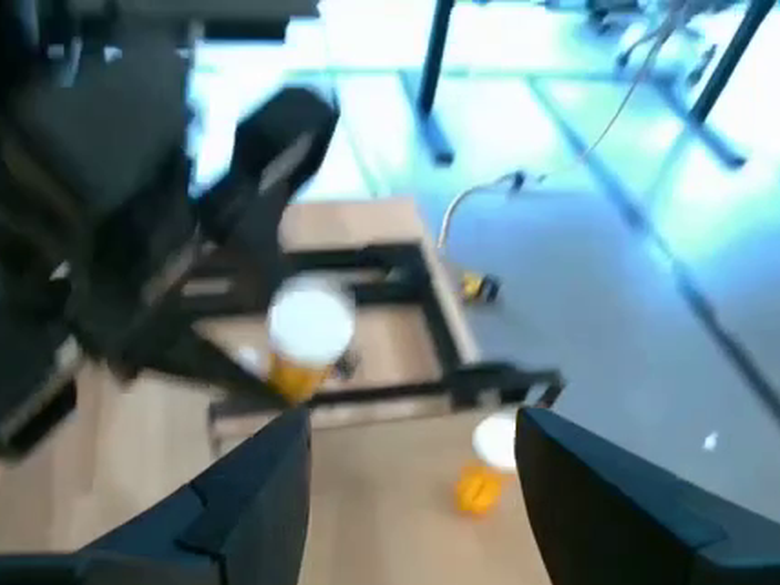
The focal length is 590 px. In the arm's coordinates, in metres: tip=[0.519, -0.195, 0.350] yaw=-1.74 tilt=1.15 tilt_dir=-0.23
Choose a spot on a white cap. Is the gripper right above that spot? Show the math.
White cap: pixel (494, 434)
Going straight down, the gripper lands: below the image
Gap right in the image ≈ 0.067 m
Gap up in the image ≈ 0.097 m
Image right, in the arm's axes = (cos(yaw), sin(yaw)) = (cos(-1.74), sin(-1.74)) = (-0.168, -0.986)
Image up, in the arm's axes = (-sin(yaw), cos(yaw)) = (0.986, -0.168)
Move = gap right * image right + gap up * image up = 0.067 * (-0.168, -0.986) + 0.097 * (0.986, -0.168) = (0.084, -0.082) m
Goal = tip + move = (0.519, -0.195) + (0.084, -0.082) = (0.603, -0.277) m
Length of the move = sqrt(0.084^2 + (-0.082)^2) = 0.117 m
Lined up (within 0.02 m)? 0.117 >= 0.02, so no
